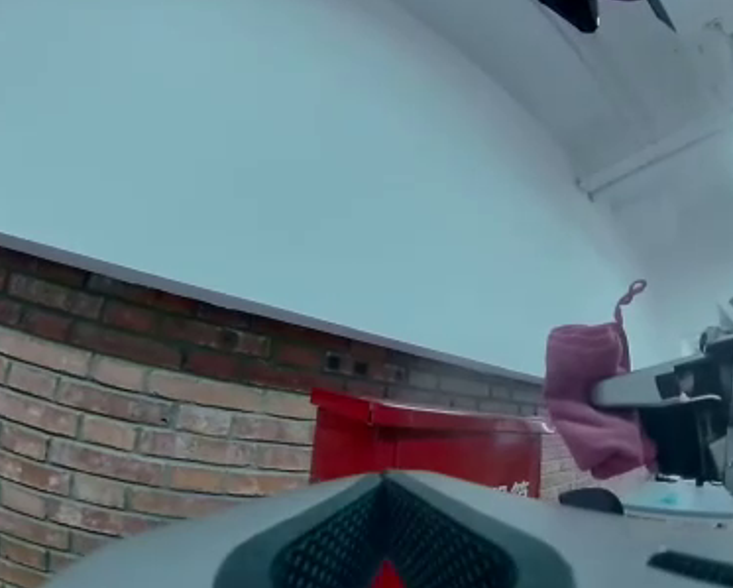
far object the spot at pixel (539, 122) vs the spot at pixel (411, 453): the spot at pixel (539, 122)
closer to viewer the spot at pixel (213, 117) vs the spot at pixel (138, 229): the spot at pixel (138, 229)
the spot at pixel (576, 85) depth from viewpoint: 1396 mm
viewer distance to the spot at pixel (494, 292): 877 mm
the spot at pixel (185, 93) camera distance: 556 mm
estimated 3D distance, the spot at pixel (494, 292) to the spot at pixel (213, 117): 880 mm
